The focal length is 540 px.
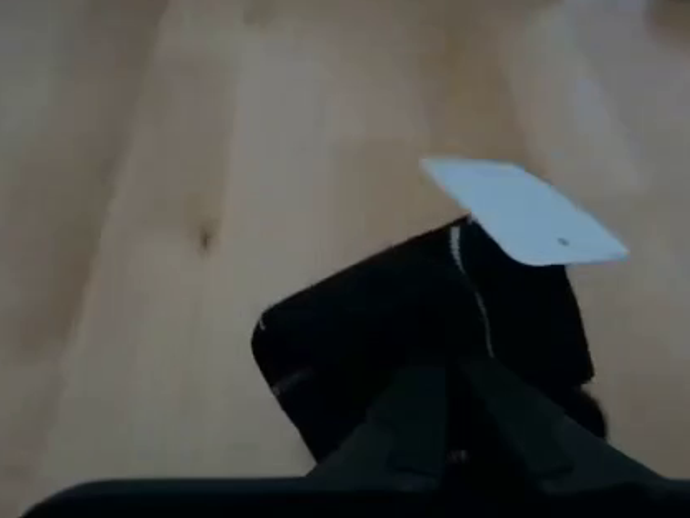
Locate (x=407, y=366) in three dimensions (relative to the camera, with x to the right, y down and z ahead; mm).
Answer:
(11, 19, 92)

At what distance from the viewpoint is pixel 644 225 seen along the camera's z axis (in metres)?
0.189

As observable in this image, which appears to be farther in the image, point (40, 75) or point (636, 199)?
point (40, 75)

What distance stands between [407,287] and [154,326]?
0.308 feet

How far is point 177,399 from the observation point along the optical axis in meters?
0.156

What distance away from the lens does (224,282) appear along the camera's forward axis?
180mm

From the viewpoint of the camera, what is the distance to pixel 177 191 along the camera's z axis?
0.205 metres

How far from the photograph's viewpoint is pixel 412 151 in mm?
215

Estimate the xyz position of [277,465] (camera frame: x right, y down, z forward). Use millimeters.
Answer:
(-18, 55, 144)

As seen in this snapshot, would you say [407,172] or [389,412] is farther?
[407,172]

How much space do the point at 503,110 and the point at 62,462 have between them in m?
0.203

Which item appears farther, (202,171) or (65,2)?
(65,2)

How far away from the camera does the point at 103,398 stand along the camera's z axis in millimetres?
157

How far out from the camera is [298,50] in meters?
0.258

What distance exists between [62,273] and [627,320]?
0.607ft

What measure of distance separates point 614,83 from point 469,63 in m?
0.068

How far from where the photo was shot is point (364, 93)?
0.779ft
